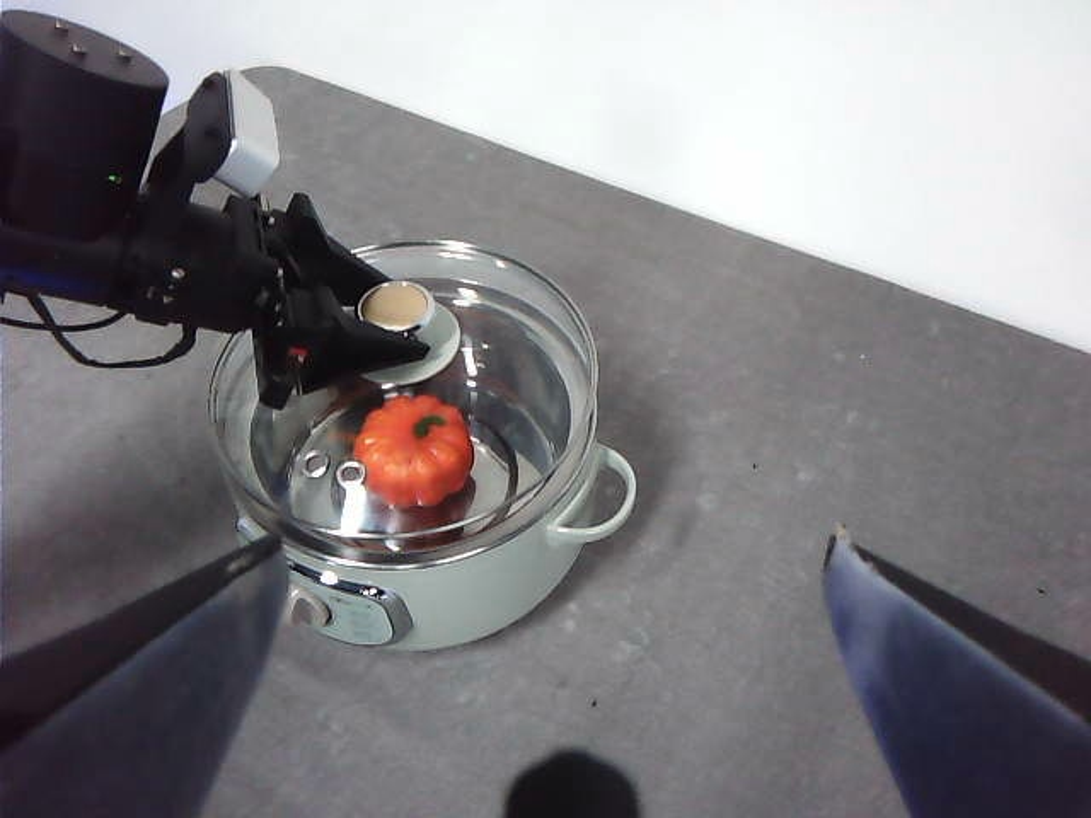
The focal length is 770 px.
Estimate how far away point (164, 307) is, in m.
0.382
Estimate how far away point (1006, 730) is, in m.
0.088
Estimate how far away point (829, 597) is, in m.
0.129
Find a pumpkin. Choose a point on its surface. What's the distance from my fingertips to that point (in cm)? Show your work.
Where the fingertips would meet: at (558, 554), depth ~ 13.4 cm
Pumpkin: at (413, 447), depth ~ 50.4 cm
Forward = object depth - fingertip depth = 50.4 - 13.4 = 37.0 cm
Right of the fingertips ~ -9.6 cm
Down from the fingertips ~ 0.1 cm
Distance = sqrt(forward**2 + right**2 + down**2) = sqrt(37.0**2 + (-9.6)**2 + 0.1**2) = 38.2 cm
